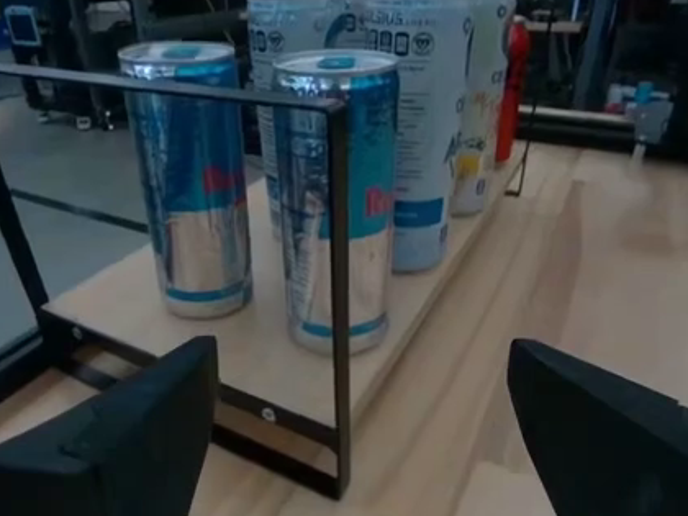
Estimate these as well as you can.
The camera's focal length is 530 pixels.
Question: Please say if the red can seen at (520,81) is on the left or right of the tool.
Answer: right

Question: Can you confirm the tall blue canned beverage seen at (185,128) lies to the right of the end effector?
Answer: no

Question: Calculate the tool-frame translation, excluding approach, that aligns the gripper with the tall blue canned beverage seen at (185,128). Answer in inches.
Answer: left 2.9 in, up 1.4 in

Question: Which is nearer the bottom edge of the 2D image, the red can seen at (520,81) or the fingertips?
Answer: the fingertips

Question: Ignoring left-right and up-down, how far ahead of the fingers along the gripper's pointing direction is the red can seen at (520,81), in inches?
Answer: 14.9 in

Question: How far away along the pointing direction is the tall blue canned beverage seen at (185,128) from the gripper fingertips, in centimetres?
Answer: 14.5 cm

